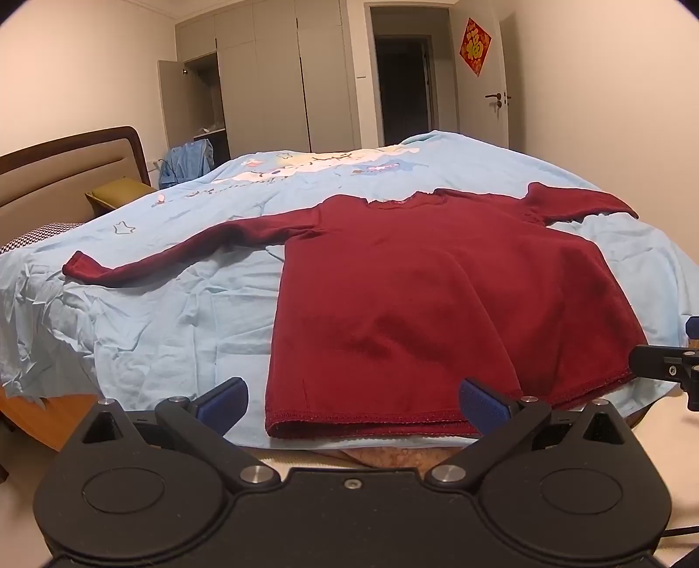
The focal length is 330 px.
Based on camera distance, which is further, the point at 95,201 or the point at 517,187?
the point at 95,201

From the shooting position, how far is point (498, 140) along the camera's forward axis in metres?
2.10

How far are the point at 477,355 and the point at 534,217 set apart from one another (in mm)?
355

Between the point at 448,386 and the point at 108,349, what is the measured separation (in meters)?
0.31

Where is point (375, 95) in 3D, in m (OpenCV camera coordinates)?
(0.147, -1.939, 2.578)

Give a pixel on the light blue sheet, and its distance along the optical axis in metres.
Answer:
(166, 315), 0.309 metres

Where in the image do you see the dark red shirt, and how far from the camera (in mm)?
(415,306), 299 mm

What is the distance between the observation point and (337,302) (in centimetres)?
31.8

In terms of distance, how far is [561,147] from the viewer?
181.8cm

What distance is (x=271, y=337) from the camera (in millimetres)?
292

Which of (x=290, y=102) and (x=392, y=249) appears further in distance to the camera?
(x=290, y=102)

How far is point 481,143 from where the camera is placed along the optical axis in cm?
117.2

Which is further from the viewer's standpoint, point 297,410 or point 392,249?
point 392,249

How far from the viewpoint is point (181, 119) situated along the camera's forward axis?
2.48 m

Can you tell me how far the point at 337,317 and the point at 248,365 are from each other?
0.298 ft

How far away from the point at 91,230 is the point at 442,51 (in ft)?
13.91

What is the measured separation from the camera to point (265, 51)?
2292mm

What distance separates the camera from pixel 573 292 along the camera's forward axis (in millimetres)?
285

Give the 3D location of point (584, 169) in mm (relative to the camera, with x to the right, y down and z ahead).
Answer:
(1469, -893, 1641)
